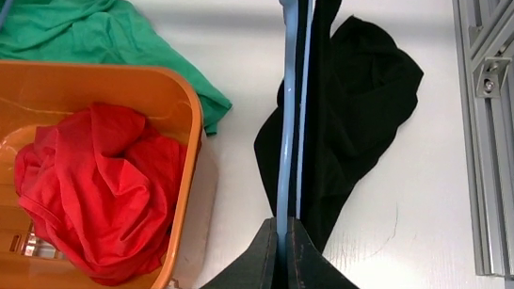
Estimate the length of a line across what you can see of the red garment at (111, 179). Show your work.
Actual size ≈ 19.2 cm
Opposite edges: (58, 248), (152, 127)
Size in pixels = √((152 − 58)² + (248 − 127)²) = 153 px
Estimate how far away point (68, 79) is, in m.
0.440
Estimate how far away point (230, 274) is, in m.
0.088
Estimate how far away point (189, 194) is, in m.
0.380
